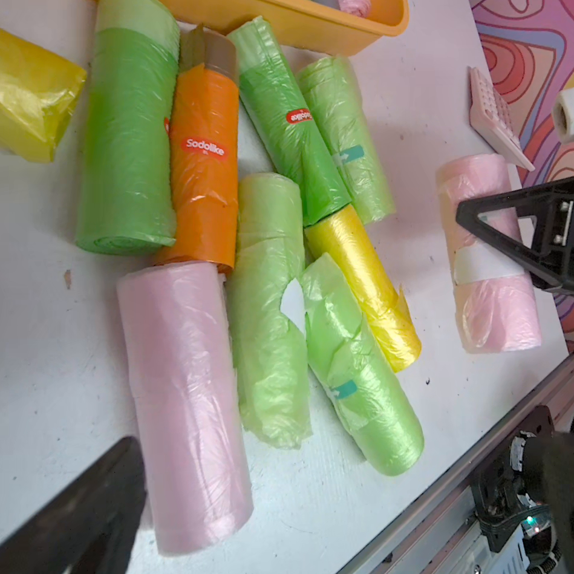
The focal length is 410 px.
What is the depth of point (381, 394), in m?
0.29
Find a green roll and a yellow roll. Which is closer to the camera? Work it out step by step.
Green roll: pixel (348, 362), depth ≈ 27.8 cm
Yellow roll: pixel (335, 238), depth ≈ 30.9 cm
Comparison: 27.8 < 30.9
Answer: green roll
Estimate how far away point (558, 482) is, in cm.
8.7
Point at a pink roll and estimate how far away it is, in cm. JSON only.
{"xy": [182, 381], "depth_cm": 20.0}
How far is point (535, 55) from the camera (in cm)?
71.4
